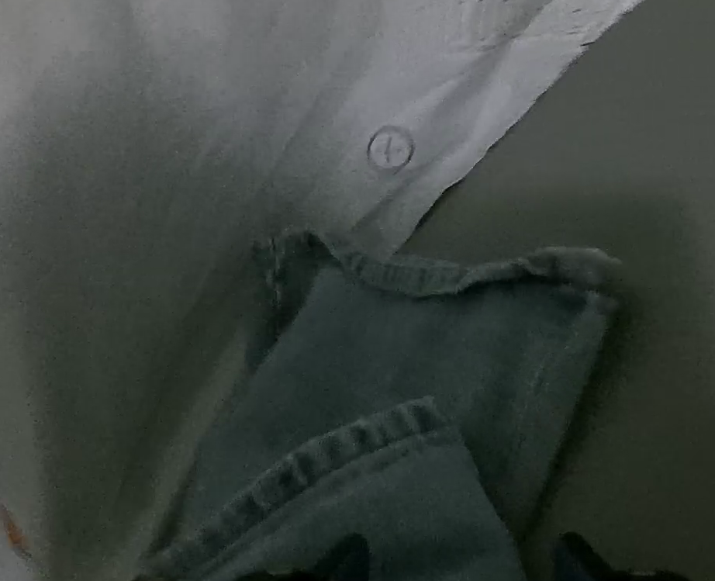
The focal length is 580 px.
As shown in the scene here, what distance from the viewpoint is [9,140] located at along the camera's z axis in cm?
31.0

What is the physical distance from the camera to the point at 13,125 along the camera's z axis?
307mm

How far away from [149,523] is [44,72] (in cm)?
37.3

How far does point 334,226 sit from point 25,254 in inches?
8.23

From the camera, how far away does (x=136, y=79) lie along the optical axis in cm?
31.0

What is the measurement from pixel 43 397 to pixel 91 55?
0.242 meters

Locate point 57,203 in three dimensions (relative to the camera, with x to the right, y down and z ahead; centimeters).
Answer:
(-19.3, -6.3, 33.3)

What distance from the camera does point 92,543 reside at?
462 mm

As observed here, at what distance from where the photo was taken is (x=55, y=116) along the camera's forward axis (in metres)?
0.311

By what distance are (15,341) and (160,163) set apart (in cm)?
16.6

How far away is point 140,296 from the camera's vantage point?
1.218 ft

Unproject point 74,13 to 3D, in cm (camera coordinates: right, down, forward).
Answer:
(-17.3, -17.0, 28.6)

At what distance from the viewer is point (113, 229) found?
1.141 ft

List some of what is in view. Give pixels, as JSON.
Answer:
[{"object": "jeans", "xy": [440, 362]}, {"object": "duvet", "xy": [222, 98]}]

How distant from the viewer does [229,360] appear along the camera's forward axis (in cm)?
40.4
